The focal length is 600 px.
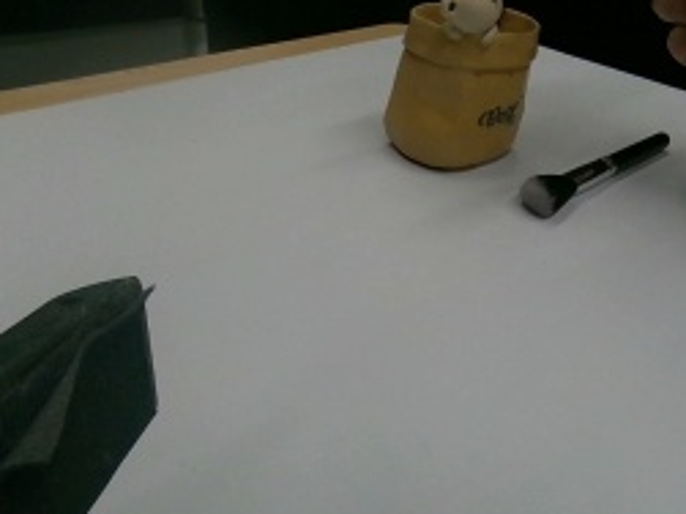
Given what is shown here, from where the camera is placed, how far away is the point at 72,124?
14.84 inches

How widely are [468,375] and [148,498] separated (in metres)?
0.113

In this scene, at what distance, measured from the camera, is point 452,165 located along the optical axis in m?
0.341

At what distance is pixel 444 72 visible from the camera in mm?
317

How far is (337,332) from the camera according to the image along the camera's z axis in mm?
231

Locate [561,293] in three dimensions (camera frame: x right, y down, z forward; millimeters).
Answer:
(98, 16, 258)

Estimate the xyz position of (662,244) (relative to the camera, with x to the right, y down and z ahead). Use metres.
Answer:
(0.166, -0.006, 0.296)

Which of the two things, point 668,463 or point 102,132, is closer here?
point 668,463

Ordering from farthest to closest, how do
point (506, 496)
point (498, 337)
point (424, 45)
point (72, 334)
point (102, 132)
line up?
point (102, 132) > point (424, 45) > point (498, 337) > point (506, 496) > point (72, 334)

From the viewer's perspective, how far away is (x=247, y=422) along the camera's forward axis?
7.63 inches

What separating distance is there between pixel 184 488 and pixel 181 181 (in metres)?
0.189

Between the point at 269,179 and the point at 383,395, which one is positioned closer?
the point at 383,395

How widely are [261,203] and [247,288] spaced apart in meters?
0.071

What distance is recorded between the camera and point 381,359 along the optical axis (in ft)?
0.721

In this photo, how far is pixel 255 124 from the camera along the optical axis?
15.44 inches

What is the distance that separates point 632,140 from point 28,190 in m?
0.376

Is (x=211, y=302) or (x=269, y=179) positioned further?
(x=269, y=179)

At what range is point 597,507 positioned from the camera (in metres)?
0.172

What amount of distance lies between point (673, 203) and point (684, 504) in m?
0.210

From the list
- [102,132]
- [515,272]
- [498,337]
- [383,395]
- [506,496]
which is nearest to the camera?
[506,496]

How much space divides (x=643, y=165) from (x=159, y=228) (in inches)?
11.71

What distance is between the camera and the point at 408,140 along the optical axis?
1.128 ft

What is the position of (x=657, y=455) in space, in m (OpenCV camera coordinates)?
(0.105, 0.066, 0.188)
